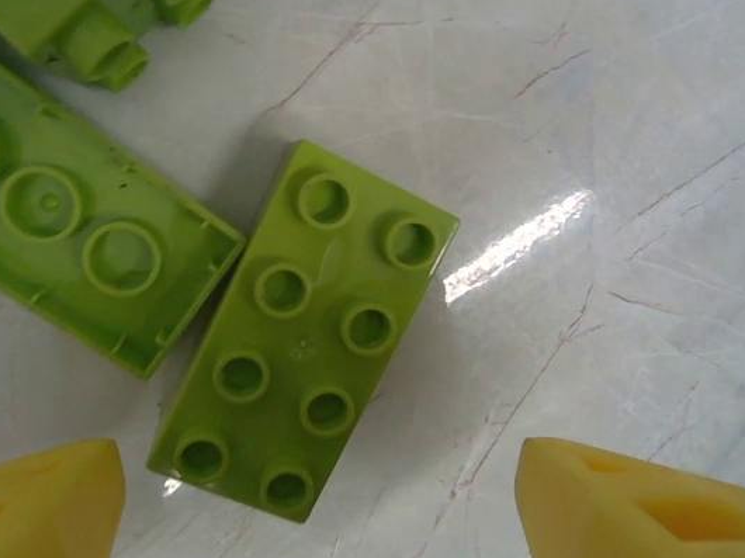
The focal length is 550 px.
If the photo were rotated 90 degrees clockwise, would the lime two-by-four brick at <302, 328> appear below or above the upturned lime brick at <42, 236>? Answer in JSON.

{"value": "below"}

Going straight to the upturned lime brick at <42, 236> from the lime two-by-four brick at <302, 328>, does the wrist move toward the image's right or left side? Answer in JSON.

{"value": "left"}

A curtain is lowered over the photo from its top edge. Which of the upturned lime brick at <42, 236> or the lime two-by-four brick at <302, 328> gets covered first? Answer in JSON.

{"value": "the upturned lime brick"}

